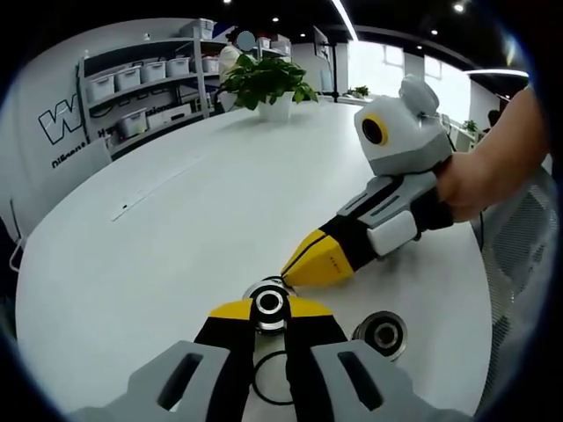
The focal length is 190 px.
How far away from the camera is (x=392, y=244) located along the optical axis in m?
0.096

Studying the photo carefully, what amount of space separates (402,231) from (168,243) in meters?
0.234

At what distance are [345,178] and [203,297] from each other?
27.0 cm

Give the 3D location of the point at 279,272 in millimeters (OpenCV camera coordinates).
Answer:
(1, 53, 164)

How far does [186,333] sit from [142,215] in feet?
0.707

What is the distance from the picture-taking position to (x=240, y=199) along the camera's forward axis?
26.0 cm

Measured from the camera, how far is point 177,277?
16.0 centimetres

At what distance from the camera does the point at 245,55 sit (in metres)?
0.523

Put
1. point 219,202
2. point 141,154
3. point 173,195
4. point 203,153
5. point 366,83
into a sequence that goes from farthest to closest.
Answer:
point 366,83 > point 141,154 > point 203,153 > point 173,195 > point 219,202

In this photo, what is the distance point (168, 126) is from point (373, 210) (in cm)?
235.7

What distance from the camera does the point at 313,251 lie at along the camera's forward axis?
12.1 centimetres

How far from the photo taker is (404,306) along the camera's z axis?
0.398 feet

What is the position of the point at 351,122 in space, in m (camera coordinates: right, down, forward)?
(0.309, -0.387, 0.673)

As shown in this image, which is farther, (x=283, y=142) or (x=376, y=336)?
(x=283, y=142)

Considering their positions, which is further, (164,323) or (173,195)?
(173,195)

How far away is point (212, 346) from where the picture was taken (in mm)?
55

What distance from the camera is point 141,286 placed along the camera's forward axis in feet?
0.486

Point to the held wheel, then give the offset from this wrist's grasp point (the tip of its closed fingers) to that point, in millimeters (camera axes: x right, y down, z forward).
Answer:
[270, 298], offset (-9, 3, 12)
